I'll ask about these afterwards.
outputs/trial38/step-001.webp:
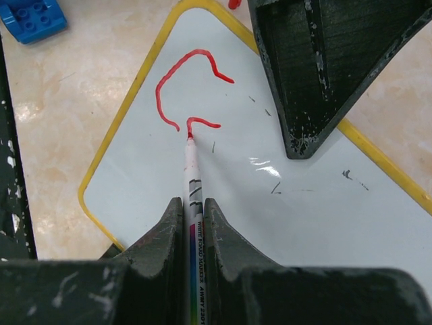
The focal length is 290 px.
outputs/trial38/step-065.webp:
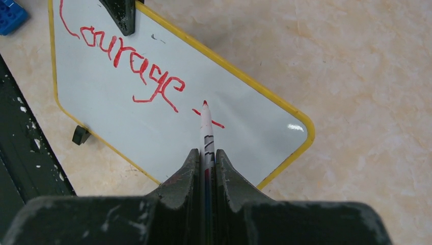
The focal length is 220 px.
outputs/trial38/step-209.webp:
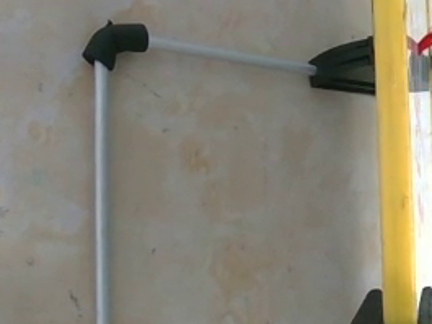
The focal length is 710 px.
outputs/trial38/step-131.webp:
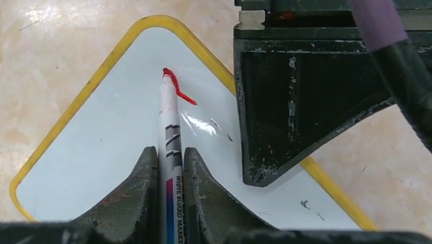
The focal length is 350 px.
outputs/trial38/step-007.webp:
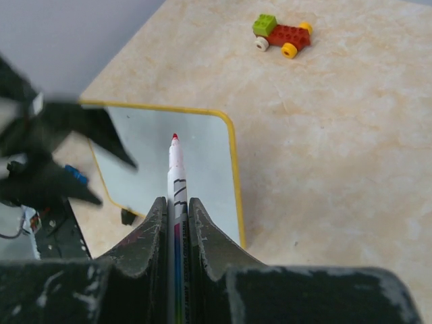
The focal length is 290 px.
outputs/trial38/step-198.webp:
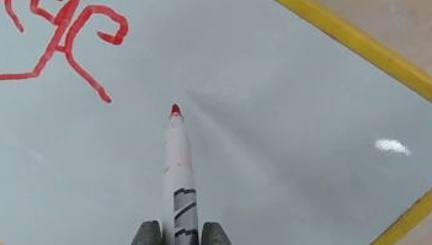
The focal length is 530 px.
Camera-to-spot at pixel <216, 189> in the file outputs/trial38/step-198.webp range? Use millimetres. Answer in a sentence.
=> Its depth is about 214 mm.
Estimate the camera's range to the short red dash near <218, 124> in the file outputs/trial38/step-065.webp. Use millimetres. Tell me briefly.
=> 218 mm.
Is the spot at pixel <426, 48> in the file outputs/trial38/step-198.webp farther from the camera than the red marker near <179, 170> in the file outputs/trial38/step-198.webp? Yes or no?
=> yes
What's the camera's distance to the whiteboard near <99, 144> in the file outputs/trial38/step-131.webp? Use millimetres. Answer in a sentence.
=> The depth is 213 mm.
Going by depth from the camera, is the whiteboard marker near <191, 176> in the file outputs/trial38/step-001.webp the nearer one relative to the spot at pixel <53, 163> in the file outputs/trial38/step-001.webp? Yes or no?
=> yes
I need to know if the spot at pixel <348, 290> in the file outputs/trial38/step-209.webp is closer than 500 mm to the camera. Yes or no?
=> yes
